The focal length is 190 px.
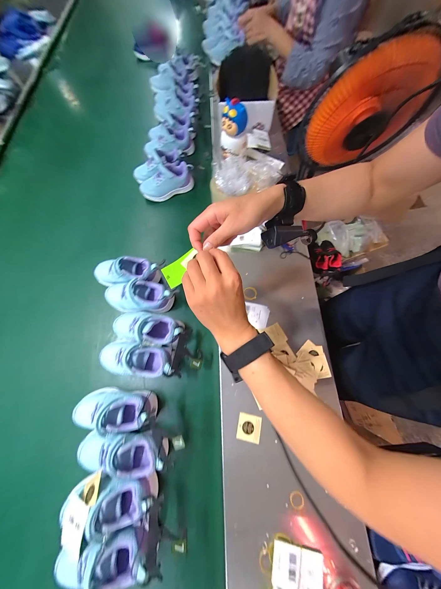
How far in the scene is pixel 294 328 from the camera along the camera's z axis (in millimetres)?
603

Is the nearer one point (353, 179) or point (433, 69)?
point (353, 179)

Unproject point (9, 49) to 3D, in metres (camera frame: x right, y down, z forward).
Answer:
(-1.220, -1.419, 1.080)

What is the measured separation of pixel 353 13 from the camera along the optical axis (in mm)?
620

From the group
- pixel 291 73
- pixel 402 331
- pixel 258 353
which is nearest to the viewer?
pixel 258 353

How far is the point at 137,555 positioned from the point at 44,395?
1.423 ft

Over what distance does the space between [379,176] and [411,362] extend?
0.34m

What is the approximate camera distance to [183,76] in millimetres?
777

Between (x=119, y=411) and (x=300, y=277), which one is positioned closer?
(x=119, y=411)

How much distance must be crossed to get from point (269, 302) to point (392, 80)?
59.9cm

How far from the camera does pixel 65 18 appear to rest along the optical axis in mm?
1136

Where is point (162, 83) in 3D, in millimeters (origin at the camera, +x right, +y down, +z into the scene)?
(-245, -894, 790)

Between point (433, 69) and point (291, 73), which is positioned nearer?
point (433, 69)

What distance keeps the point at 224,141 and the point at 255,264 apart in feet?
1.16

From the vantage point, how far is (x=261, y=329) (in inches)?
16.74

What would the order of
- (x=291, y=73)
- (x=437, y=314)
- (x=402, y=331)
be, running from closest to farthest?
(x=437, y=314), (x=402, y=331), (x=291, y=73)

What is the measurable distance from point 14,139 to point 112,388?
3.938 feet

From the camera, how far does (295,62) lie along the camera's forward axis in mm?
696

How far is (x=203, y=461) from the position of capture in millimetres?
388

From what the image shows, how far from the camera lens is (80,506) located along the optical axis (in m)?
0.32

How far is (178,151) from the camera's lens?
1.950ft

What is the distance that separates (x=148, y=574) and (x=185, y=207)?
785mm

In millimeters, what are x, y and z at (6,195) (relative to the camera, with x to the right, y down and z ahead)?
(-979, -452, 853)
